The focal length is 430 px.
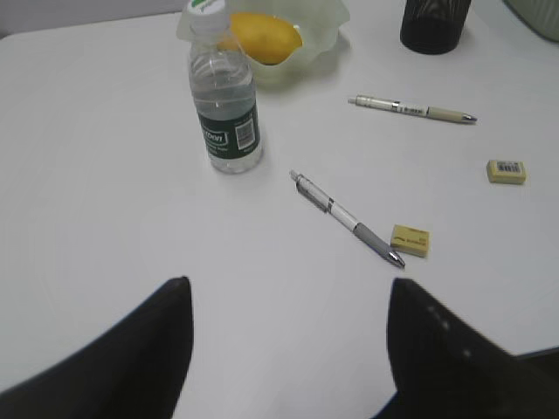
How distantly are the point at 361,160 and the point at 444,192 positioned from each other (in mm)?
90

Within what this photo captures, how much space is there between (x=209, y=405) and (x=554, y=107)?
48.6 cm

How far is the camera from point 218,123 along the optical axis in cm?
39.0

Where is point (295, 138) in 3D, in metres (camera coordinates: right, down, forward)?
(0.018, -0.062, 0.489)

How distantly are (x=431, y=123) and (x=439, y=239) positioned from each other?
0.157 meters

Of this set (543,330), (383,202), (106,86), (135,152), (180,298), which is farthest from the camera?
(106,86)

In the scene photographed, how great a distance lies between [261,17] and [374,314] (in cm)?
39.6

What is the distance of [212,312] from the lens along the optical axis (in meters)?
0.364

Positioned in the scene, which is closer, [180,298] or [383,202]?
[180,298]

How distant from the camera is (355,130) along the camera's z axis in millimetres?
493

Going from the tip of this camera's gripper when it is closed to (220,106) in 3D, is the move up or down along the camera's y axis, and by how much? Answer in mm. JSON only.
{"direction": "up", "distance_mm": 111}

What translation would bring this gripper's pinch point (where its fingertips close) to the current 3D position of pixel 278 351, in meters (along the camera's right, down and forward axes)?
(-0.004, 0.091, 0.222)

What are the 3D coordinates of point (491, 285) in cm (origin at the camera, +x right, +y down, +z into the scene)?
(18.1, 7.9, 37.0)

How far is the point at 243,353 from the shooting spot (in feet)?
1.125

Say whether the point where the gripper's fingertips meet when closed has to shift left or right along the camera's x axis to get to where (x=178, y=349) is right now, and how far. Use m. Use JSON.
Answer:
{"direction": "left", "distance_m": 0.028}

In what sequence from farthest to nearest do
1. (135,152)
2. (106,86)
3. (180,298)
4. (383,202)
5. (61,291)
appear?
(106,86)
(135,152)
(383,202)
(61,291)
(180,298)

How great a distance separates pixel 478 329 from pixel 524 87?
0.328 metres

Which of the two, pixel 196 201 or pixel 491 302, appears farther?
pixel 196 201

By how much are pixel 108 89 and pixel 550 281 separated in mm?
531

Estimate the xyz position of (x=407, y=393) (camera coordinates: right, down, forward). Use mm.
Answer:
(31, 48, 104)

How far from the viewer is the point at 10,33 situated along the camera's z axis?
645 mm

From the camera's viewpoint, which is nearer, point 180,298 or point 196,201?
point 180,298

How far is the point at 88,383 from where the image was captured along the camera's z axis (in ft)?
0.230

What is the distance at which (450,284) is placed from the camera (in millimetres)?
372

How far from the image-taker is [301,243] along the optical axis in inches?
15.86

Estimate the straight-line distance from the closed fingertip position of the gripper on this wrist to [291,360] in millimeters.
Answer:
238

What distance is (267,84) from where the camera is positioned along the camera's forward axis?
0.551 m
